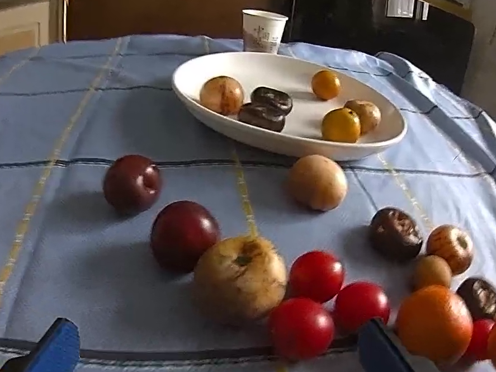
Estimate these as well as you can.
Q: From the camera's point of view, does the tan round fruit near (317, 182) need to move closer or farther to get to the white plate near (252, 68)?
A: farther
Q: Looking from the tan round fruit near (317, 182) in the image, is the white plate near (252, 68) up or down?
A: up
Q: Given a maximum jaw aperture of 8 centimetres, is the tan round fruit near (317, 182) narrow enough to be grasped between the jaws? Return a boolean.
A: true
